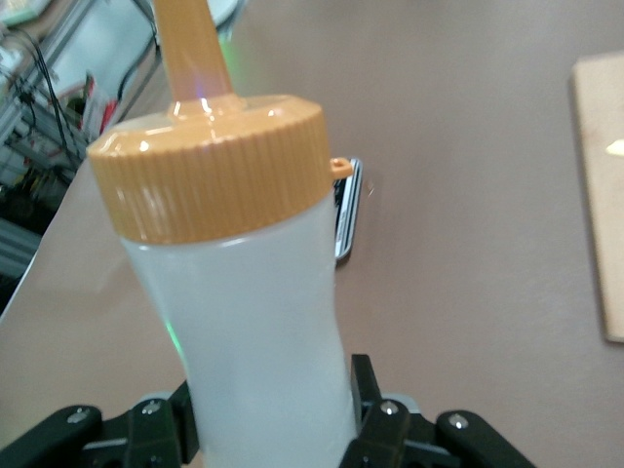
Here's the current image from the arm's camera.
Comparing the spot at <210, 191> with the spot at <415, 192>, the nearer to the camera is the spot at <210, 191>.
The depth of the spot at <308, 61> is 0.68m.
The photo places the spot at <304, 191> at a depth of 0.09m.
